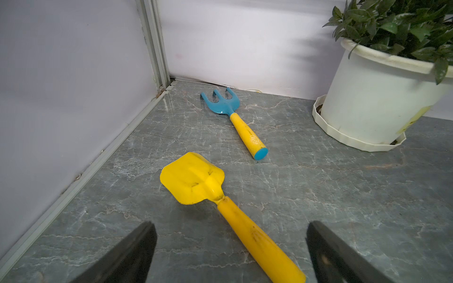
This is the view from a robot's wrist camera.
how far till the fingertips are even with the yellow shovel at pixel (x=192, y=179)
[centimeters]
9.5 cm.
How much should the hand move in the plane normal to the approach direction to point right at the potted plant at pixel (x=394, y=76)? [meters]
Right 0.216 m; up 0.064 m.
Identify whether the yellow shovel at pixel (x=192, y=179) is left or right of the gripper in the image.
Left.
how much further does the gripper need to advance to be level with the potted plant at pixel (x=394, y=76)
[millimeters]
157 mm.
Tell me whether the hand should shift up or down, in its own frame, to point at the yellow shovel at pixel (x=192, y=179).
Down.
